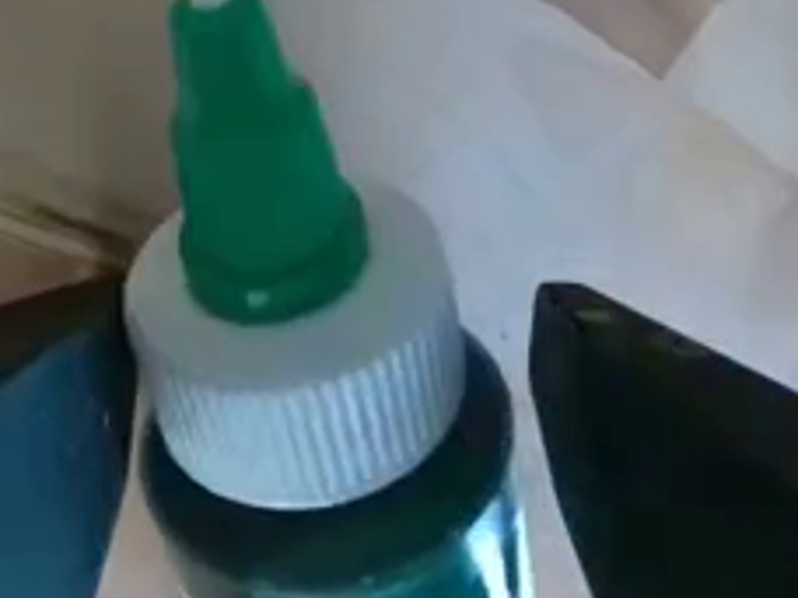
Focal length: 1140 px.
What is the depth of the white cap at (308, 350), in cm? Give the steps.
True size ≈ 2.5 cm
Opposite edges: (144, 379), (458, 325)
Size in the image = √((458 − 144)² + (379 − 325)²) = 319 px
Depth = focal length × true size / size in the image = 1140 × 2.5 / 319 = 8.9 cm
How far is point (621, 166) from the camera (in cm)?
13.5
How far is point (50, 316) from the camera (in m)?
0.093
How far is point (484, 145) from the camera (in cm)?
12.2
